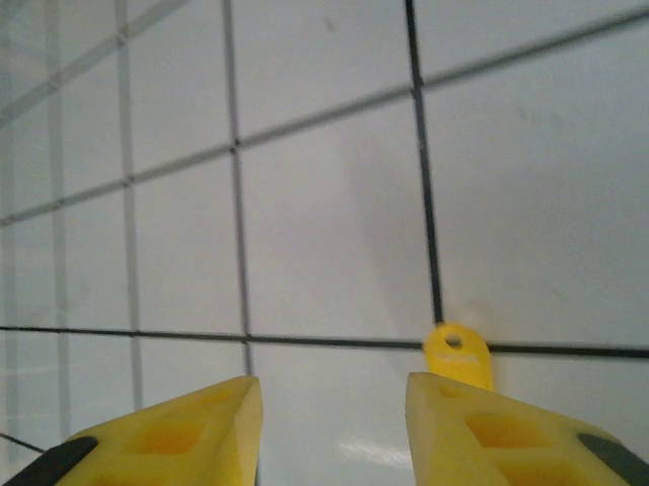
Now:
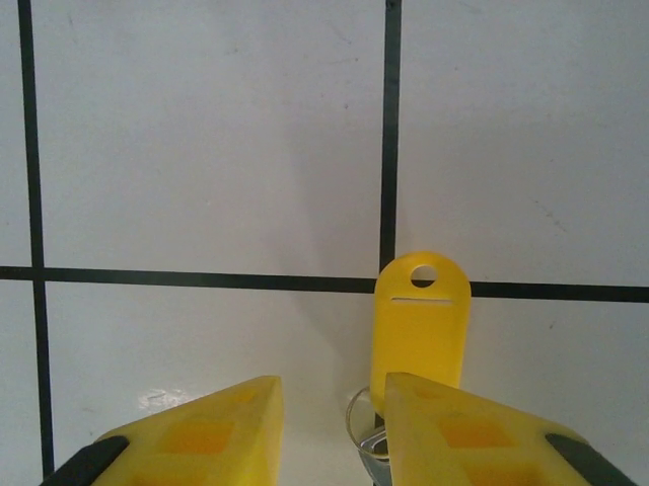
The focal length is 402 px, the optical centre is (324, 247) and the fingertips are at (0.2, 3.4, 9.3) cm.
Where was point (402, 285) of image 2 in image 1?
[441, 346]
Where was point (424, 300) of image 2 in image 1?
[457, 356]
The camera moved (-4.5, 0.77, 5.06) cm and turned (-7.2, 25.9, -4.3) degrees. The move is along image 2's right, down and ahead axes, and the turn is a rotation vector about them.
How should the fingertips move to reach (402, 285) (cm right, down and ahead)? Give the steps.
Match in image 1: (441, 346)
Lens distortion: small
With the camera's turn undone = (441, 346) rotated by (7.2, -25.9, 4.3) degrees = (249, 293)
Parallax in x = 249 - 402 = -153 px
Pixels from centre = 249 - 324 = -75 px
Depth = (focal length × move right - pixels from centre × move ahead) / parallax = (402 × (-4.5) - (-75) × 5.06) / (-153) = (-1809 - (-379.5)) / (-153) = -1429.5 / (-153) = 9.3 cm
Right of the camera = (x - centre x) × depth / focal length = (402 - 324) × 9.3 / 402 = 1.8 cm
Down from the camera = (y - centre y) × depth / focal length = (285 - 247) × 9.3 / 402 = 0.9 cm
From the fingertips = (right, down, depth) - fingertips = (1.8, 0.9, 9.3) - (0.2, 3.4, 9.3) = (1.6, -2.5, 0.0) cm
Would closing now pinch that exact spot? no
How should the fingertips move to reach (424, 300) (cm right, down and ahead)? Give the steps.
Match in image 1: (457, 356)
Lens distortion: small
With the camera's turn undone = (457, 356) rotated by (7.2, -25.9, 4.3) degrees = (263, 302)
Parallax in x = 263 - 424 = -161 px
Pixels from centre = 263 - 324 = -61 px
Depth = (focal length × move right - pixels from centre × move ahead) / parallax = (402 × (-4.5) - (-61) × 5.06) / (-161) = (-1809 - (-308.66)) / (-161) = -1500.34 / (-161) = 9.3 cm
Right of the camera = (x - centre x) × depth / focal length = (424 - 324) × 9.3 / 402 = 2.3 cm
Down from the camera = (y - centre y) × depth / focal length = (300 - 247) × 9.3 / 402 = 1.2 cm
From the fingertips = (right, down, depth) - fingertips = (2.3, 1.2, 9.3) - (0.2, 3.4, 9.3) = (2.1, -2.2, 0.0) cm
Would closing now pinch that exact spot? no
